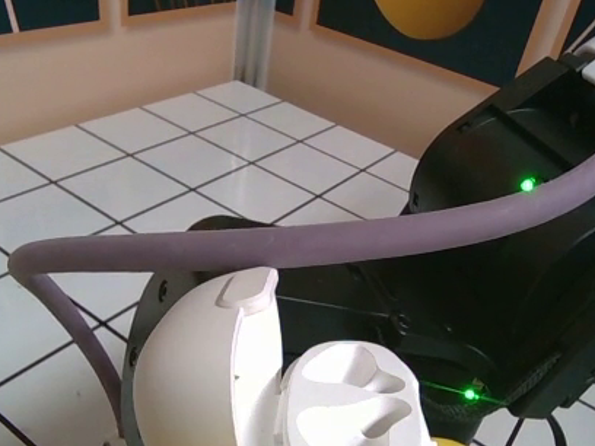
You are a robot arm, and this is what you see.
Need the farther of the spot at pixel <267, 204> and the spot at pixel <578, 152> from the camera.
the spot at pixel <267, 204>
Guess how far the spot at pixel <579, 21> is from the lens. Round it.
about 27 inches
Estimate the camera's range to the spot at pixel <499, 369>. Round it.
about 6 inches
